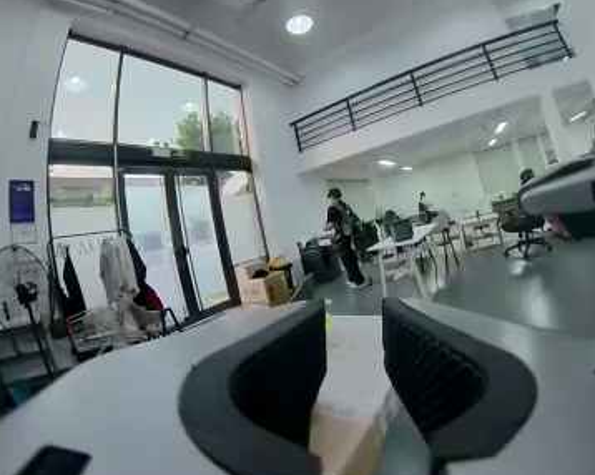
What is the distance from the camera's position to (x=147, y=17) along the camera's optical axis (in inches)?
110.65

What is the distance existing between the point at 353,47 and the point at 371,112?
5.716ft

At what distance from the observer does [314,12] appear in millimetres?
3843

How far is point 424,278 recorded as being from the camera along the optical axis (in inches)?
132.86

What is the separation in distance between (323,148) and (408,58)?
268.2 cm

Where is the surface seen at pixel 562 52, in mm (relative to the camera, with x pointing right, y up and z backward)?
(4670, 3108, -2076)

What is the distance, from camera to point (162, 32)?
10.492ft

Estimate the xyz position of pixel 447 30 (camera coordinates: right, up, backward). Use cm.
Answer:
(282.2, 397.2, -319.9)

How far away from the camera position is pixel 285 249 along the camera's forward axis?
5184mm

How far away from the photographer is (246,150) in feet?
16.703

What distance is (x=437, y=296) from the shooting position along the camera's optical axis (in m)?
2.664

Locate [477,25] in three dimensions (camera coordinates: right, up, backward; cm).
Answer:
(332.1, 393.9, -283.3)

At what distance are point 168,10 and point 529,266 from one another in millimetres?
6766

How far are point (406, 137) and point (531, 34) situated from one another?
3381 millimetres

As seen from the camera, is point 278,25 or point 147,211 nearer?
point 147,211

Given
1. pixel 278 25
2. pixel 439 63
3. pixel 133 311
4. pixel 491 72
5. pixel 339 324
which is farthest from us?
pixel 278 25

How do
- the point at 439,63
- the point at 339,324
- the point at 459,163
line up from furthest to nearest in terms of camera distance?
the point at 459,163
the point at 439,63
the point at 339,324

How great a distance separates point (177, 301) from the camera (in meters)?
3.827

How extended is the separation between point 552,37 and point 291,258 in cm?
692.3

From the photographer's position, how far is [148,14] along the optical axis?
108.88 inches

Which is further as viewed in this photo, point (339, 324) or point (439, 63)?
point (439, 63)

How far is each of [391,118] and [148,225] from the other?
4572 mm

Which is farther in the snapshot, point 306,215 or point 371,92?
point 306,215
